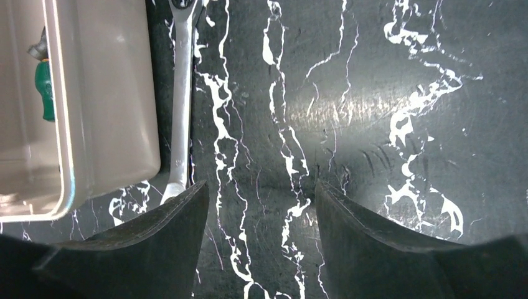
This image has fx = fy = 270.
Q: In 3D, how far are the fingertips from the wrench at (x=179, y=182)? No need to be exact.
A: 130 millimeters.
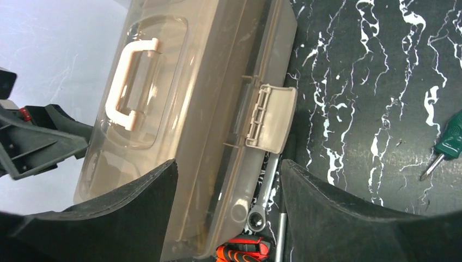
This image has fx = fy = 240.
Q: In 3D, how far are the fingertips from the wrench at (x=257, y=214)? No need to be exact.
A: 271 millimeters.
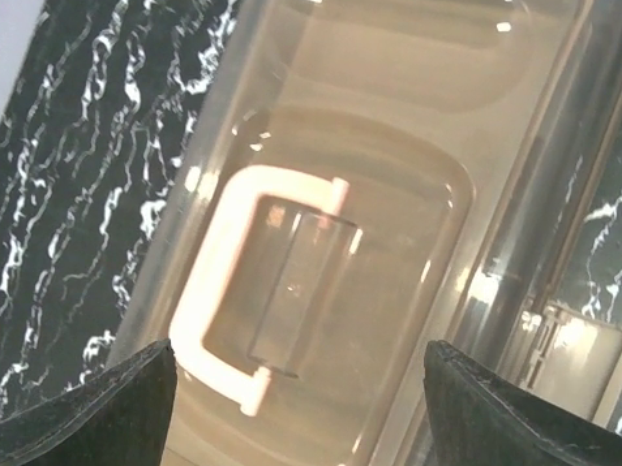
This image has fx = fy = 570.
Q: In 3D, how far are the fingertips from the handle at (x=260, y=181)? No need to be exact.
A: 150 millimeters.
